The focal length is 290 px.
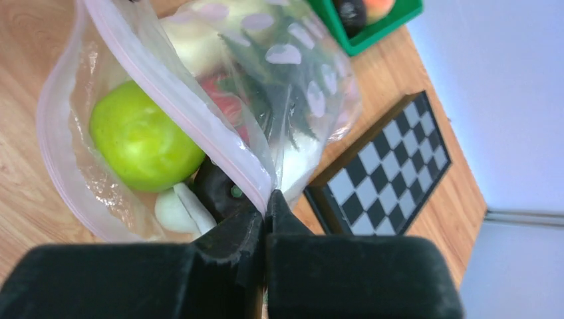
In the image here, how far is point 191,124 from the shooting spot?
119mm

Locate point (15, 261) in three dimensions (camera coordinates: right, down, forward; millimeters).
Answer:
(-197, 78, 212)

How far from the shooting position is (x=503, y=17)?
19.04 inches

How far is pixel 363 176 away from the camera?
0.394 m

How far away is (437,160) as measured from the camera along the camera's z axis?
0.517 metres

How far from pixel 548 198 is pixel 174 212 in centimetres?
81.2

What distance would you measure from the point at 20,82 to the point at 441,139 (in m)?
0.594

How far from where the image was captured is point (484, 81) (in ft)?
1.851

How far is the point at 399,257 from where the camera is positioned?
33 millimetres

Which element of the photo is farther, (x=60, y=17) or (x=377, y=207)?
(x=377, y=207)

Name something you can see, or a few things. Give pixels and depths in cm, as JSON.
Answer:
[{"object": "white mushroom", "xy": [176, 209], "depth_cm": 22.6}, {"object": "green pear", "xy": [143, 136], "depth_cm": 20.5}]

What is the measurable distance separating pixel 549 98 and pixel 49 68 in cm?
74.4

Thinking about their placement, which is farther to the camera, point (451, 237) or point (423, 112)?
point (451, 237)

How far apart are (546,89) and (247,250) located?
2.224 ft

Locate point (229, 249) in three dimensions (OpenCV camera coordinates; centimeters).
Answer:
(-1.3, 2.3, 7.2)

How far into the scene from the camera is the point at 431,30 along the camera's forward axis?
1.843 feet

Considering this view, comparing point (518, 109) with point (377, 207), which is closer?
point (377, 207)

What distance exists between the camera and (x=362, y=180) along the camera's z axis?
39.1cm
